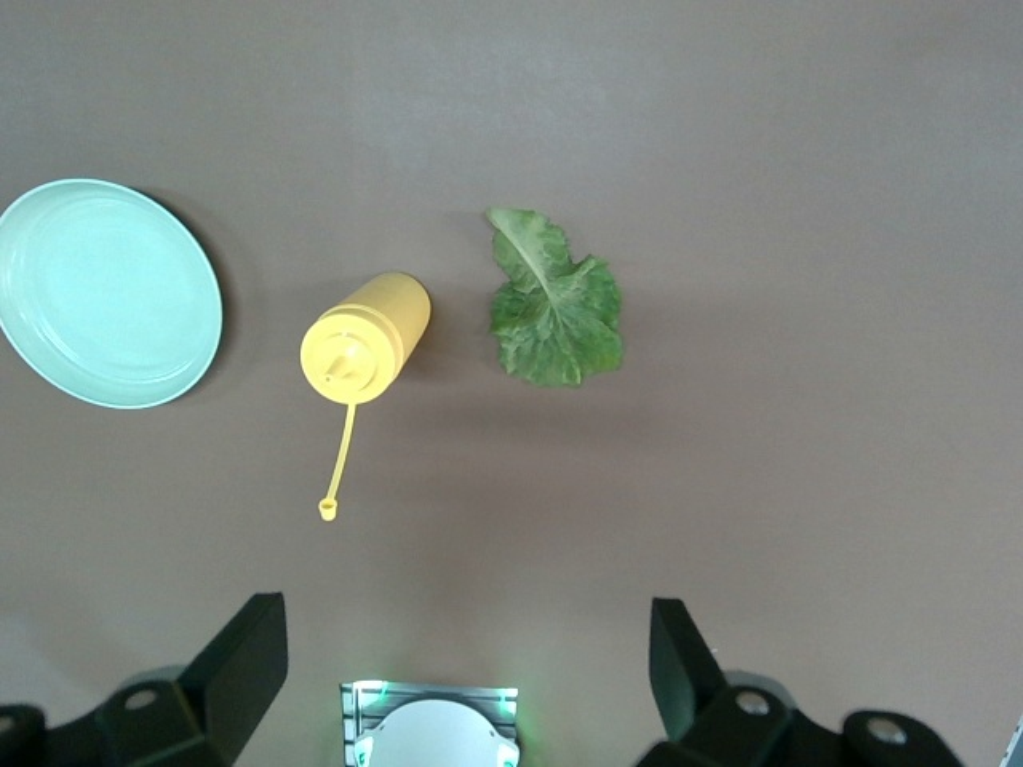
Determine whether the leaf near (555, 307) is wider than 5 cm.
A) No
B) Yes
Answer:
B)
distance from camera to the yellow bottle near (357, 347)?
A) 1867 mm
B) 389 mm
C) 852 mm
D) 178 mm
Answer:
B)
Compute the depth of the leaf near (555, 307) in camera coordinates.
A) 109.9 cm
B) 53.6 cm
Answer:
B)
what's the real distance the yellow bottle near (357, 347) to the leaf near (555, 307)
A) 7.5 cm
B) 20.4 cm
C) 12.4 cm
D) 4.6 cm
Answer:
B)
